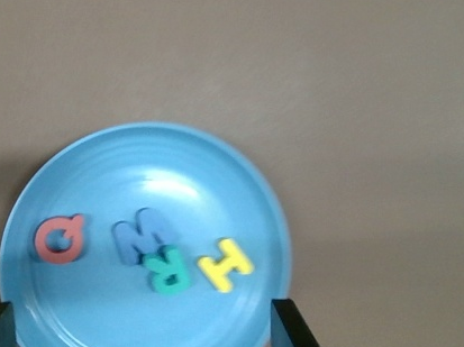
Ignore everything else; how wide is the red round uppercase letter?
3.2 cm
